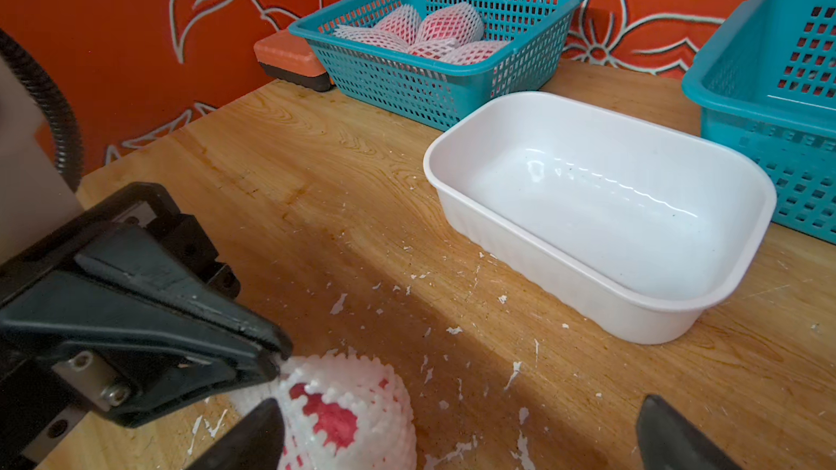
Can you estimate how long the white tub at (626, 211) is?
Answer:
25.3cm
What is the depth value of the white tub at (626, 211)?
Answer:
33.9cm
